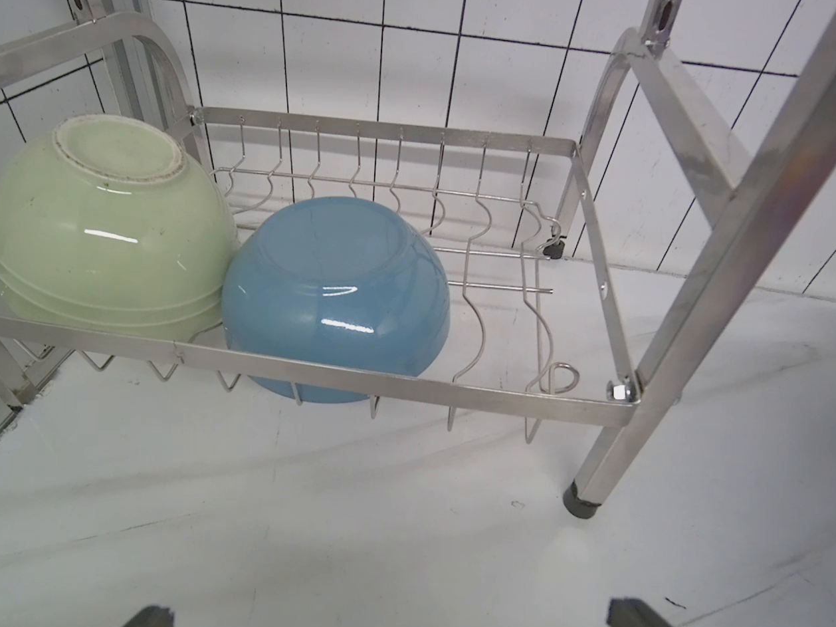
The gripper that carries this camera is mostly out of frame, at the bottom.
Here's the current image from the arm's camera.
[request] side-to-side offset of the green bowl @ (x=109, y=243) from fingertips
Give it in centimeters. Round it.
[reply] 10 left
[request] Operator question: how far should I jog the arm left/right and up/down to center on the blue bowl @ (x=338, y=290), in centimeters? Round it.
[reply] 1 left, then 3 up
